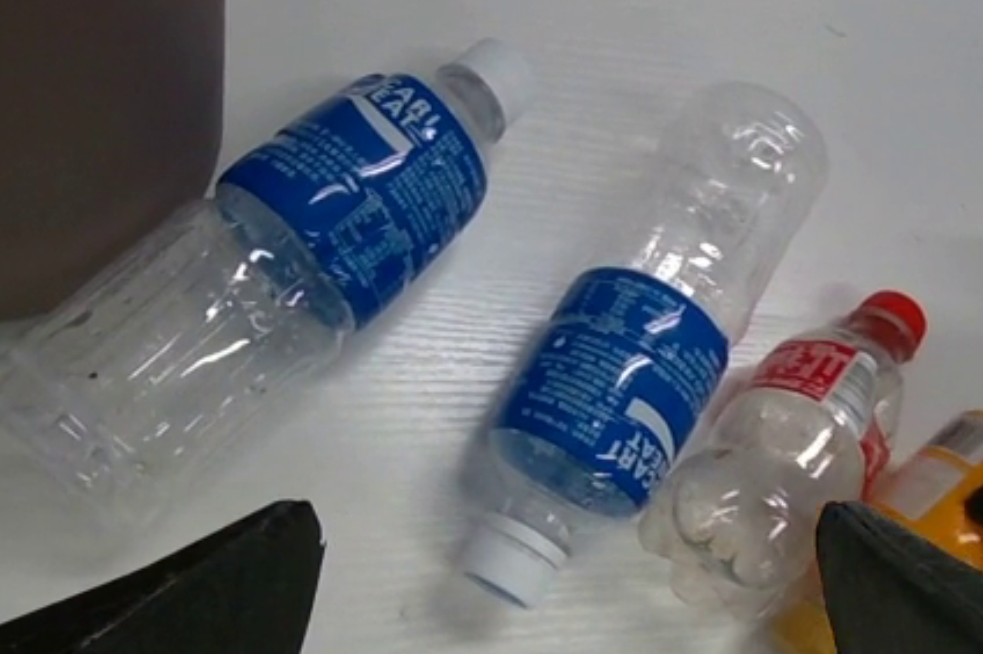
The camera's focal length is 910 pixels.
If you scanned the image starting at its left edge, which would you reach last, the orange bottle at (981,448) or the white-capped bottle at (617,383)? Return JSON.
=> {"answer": "the orange bottle"}
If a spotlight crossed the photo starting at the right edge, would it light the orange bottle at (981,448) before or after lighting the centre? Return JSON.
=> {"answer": "before"}
